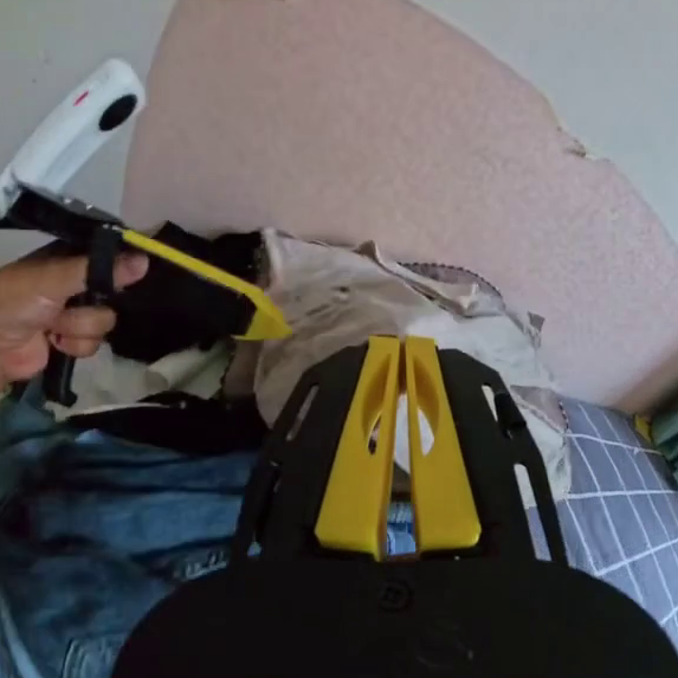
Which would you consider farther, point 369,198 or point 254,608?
point 369,198

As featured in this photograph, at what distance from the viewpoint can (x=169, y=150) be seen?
51.2 centimetres

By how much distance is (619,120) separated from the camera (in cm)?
39.0

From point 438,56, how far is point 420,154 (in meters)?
0.169

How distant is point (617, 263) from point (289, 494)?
874mm

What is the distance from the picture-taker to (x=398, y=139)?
0.493m

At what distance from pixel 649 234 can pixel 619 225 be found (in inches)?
4.40

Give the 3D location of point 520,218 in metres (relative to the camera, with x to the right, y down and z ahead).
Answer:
(0.345, -0.243, 0.560)

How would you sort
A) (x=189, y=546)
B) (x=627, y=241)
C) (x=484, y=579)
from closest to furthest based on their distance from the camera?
(x=484, y=579) → (x=189, y=546) → (x=627, y=241)

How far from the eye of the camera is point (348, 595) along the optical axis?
0.149 feet

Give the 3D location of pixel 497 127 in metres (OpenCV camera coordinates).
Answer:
(0.250, -0.367, 0.455)

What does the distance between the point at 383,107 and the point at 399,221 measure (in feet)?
0.681

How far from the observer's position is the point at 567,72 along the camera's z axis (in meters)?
0.363

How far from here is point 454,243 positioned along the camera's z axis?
0.606 metres

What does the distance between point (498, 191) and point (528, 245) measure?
14.3cm

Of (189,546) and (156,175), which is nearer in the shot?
(189,546)

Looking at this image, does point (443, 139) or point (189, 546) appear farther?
point (443, 139)

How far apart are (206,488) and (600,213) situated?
80.1 cm

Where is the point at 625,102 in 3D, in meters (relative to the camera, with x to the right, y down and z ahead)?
(0.495, -0.456, 0.363)

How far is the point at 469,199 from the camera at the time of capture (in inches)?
21.56

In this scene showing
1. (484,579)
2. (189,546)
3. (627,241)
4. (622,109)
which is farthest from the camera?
(627,241)

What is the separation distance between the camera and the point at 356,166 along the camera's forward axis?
0.528m

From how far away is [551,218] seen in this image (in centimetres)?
55.0
